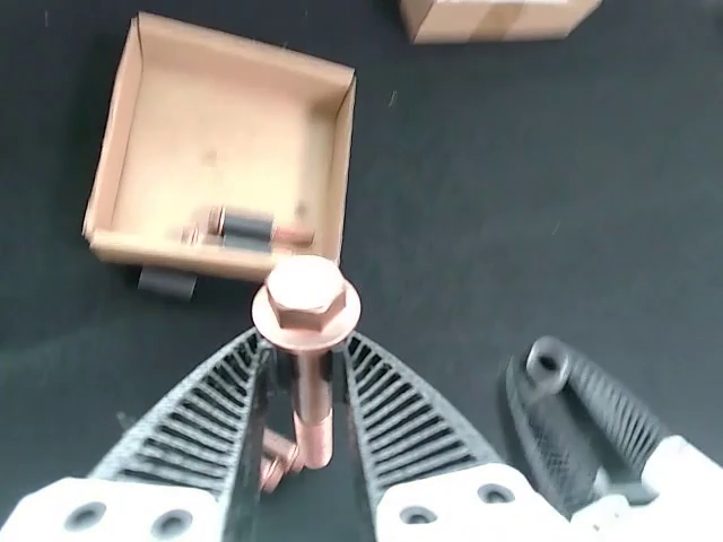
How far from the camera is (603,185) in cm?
49.8

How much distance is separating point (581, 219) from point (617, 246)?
0.043 metres

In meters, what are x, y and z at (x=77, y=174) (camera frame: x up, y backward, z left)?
(0.061, -0.355, 0.188)

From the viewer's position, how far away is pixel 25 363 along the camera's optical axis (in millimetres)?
313

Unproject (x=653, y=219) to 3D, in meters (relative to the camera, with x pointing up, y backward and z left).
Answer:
(0.043, -0.504, -0.297)

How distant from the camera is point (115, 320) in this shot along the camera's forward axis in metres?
0.334

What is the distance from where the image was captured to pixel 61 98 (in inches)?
14.49

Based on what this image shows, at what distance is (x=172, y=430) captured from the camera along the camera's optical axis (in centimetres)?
9.1

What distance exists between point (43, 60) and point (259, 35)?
0.537 ft

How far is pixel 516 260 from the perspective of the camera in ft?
1.453

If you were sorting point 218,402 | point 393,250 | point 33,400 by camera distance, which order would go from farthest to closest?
point 393,250
point 33,400
point 218,402

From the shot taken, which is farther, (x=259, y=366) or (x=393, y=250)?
(x=393, y=250)

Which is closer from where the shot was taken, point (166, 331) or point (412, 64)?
point (166, 331)

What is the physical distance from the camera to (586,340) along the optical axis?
1.442ft

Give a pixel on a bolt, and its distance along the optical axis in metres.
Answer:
(306, 308), 0.104 metres

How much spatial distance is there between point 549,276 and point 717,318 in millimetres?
188

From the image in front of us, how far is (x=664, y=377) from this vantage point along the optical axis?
45.2cm

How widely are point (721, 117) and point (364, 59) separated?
1.407 feet
